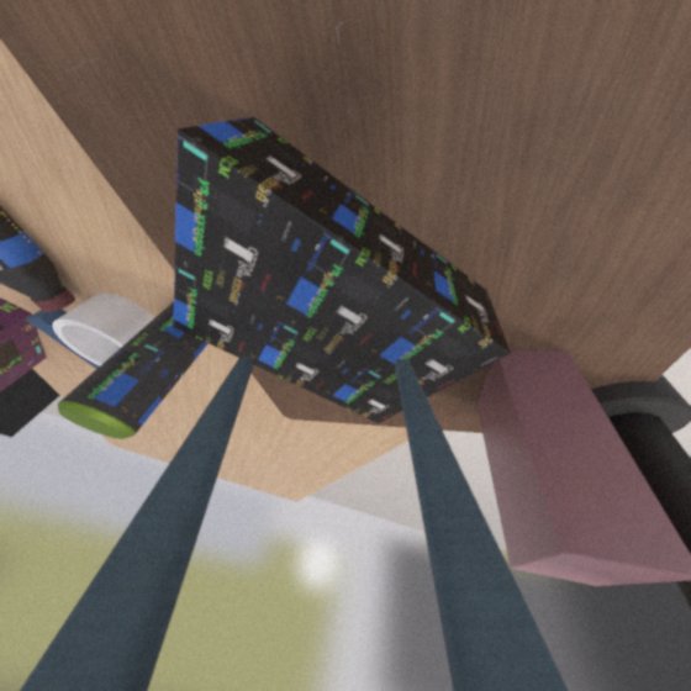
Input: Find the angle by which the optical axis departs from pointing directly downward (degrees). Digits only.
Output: 47
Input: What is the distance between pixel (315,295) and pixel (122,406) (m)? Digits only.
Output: 0.172
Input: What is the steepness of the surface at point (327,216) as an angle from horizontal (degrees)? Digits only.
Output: 90
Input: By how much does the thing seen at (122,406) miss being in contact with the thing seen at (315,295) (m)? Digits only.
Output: 0.044
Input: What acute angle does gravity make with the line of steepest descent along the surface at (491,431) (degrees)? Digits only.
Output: 0
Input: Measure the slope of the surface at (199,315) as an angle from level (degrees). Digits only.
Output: 0
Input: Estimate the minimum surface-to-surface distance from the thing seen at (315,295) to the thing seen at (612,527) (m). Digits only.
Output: 0.061
